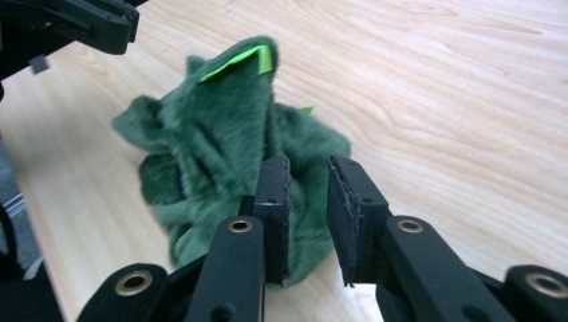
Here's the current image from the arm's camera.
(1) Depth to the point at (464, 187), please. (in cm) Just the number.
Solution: 18.1
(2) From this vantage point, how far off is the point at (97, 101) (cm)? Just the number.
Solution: 31.9
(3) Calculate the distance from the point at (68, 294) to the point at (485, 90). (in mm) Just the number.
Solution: 329
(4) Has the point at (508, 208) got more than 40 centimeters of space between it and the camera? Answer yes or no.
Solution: No.
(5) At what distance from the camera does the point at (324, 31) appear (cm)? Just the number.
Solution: 31.5
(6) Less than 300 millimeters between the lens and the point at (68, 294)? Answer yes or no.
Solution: Yes.
